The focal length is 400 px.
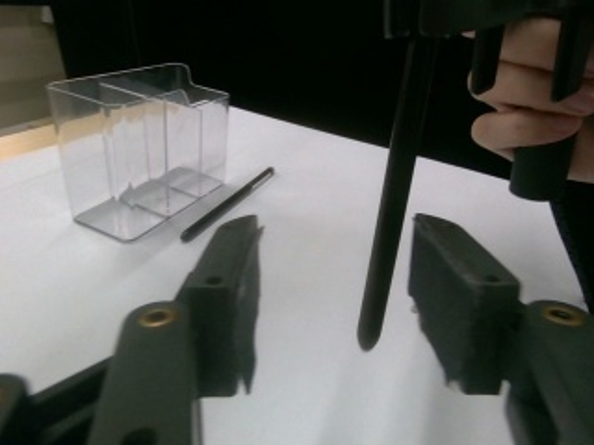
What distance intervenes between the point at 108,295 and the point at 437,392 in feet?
0.650

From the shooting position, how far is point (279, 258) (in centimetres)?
29.9

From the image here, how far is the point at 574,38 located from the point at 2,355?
10.86 inches

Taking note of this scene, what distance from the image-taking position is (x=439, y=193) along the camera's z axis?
0.435m

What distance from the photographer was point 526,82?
169 mm

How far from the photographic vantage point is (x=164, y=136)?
28.6 cm

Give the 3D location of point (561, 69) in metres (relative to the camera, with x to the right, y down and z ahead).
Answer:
(0.087, -0.051, 0.132)

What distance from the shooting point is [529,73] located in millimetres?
168

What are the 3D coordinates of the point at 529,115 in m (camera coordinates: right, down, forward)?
(0.100, -0.046, 0.173)

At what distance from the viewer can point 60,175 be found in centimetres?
36.2

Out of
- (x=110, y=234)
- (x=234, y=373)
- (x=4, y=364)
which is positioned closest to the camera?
(x=234, y=373)

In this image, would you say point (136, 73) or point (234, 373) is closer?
point (234, 373)

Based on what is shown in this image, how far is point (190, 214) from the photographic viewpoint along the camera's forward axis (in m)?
0.335

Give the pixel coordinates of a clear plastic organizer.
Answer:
(140, 143)

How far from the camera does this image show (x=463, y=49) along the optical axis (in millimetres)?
739

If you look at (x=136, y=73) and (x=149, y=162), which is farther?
(x=136, y=73)

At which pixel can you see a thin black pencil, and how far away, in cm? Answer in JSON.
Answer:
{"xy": [225, 203], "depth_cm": 34.6}

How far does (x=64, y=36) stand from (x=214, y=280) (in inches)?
53.47
